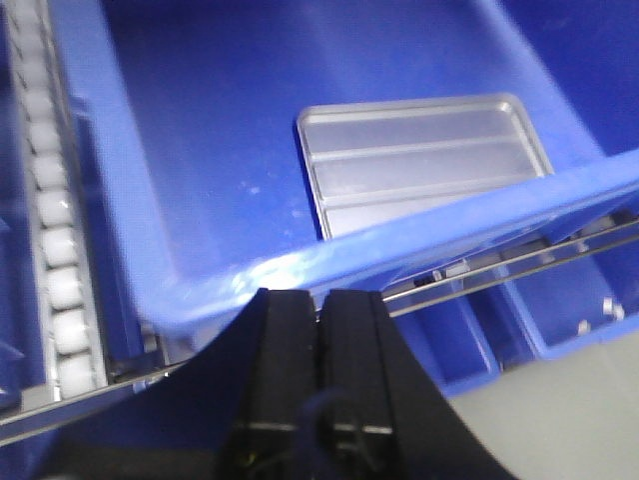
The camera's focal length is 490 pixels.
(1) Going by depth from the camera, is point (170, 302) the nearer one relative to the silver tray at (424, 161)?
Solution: yes
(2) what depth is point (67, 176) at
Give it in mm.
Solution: I'd estimate 401 millimeters.
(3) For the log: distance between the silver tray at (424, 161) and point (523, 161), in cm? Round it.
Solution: The distance is about 9 centimeters.
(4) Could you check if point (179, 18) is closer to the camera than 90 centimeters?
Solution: yes
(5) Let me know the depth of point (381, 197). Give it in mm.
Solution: It's roughly 410 millimeters from the lens.
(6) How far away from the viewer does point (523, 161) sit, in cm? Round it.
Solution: Depth: 45 centimeters.
